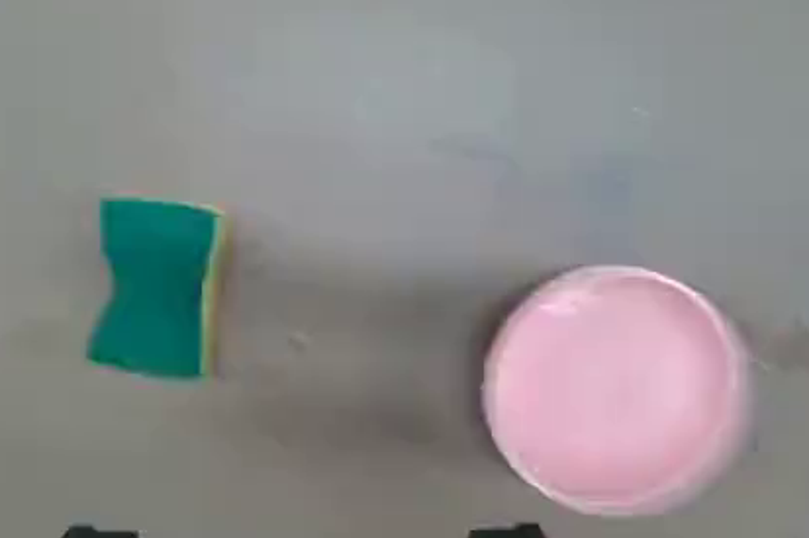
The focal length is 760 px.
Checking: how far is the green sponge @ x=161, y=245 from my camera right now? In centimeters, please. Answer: Its depth is about 45.1 centimeters.
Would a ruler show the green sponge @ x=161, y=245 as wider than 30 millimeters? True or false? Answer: True.
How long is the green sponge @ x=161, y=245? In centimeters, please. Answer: Best guess, 10.6 centimeters.
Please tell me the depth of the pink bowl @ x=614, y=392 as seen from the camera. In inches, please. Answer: 17.5 inches from the camera.
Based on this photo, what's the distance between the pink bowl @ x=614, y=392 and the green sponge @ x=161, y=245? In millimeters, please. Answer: Estimated: 281 millimeters.
